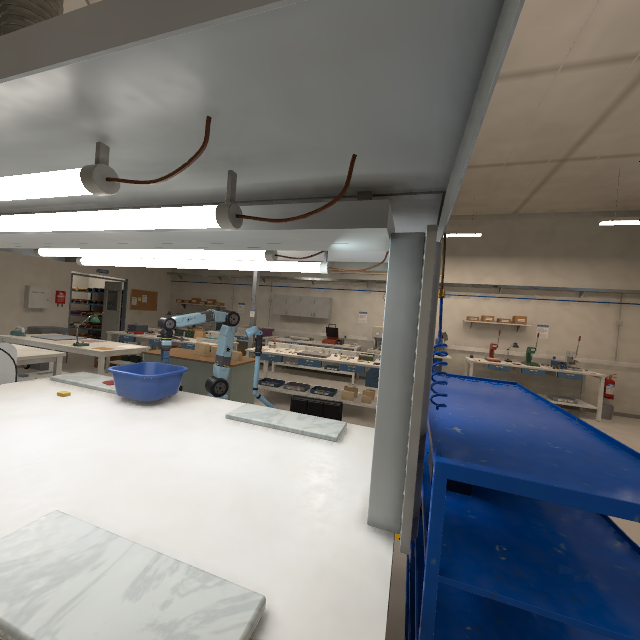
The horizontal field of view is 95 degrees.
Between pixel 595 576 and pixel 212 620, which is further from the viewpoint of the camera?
pixel 595 576

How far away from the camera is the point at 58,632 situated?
46.7 cm

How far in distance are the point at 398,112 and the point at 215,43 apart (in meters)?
0.261

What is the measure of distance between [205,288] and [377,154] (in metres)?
9.292

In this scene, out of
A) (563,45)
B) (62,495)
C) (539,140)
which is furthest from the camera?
(539,140)

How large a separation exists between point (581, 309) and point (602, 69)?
190.78 inches

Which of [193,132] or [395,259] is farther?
[395,259]

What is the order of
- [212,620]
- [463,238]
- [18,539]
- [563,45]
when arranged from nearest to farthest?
[212,620] < [18,539] < [563,45] < [463,238]

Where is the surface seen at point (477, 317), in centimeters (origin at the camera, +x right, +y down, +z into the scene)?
(355.3, -5.6, 656.4)

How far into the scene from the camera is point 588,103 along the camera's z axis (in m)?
3.293

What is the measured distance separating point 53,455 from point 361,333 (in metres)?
6.856

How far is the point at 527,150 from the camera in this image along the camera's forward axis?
4.234m

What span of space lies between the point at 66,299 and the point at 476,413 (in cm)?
854.5

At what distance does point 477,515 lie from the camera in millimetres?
878

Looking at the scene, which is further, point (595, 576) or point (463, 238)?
point (463, 238)

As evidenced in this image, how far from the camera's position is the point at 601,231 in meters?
6.067

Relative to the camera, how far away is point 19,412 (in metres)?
1.374

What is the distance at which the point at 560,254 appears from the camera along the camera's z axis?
628.0cm

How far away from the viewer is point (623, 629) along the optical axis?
568mm

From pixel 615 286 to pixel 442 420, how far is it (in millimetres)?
7622

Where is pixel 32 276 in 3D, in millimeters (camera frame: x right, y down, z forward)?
(-5988, -906, 6061)

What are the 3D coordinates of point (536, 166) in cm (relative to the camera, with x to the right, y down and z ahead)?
(344.0, -243.9, 462.4)

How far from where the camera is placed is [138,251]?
145.8cm
